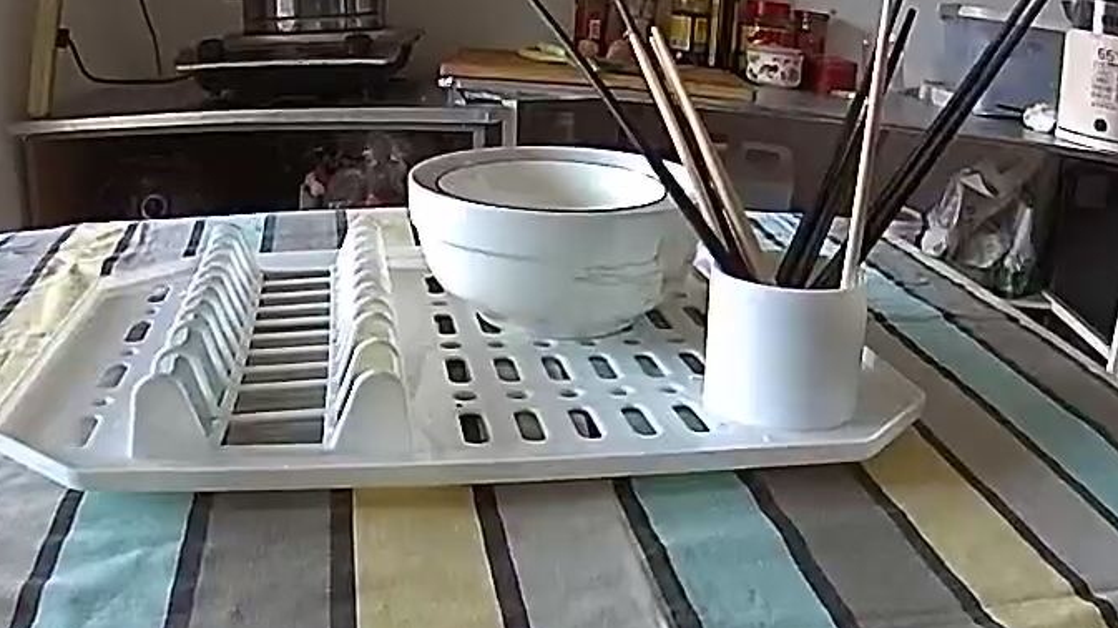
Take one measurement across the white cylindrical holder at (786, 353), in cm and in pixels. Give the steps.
True size ≈ 6.4 cm
Edges: (705, 348), (861, 361)
Apparent size = √((861 − 705)² + (361 − 348)²) = 157 px
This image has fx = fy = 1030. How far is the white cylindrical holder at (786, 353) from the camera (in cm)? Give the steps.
Distance = focal length × true size ÷ apparent size = 1030 × 6.4 ÷ 157 = 42.0 cm
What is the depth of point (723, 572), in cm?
32.6
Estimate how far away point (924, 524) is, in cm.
35.7
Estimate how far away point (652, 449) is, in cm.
37.9
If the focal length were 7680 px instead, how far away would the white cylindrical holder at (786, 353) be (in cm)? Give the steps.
Distance = focal length × true size ÷ apparent size = 7680 × 6.4 ÷ 157 = 313.1 cm
